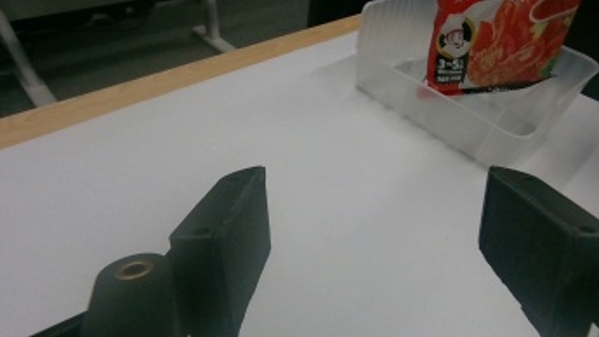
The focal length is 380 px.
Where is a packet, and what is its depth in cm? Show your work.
Location: (499, 35)
Edges: (431, 46), (561, 46)
Apparent size = 561 - 431 = 130 px
Real size: about 13.0 cm
Distance from the camera = focal length * real size / apparent size = 380 * 13.0 / 130 = 38.0 cm
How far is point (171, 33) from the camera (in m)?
1.875
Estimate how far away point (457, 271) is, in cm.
30.2
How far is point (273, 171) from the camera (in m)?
0.349
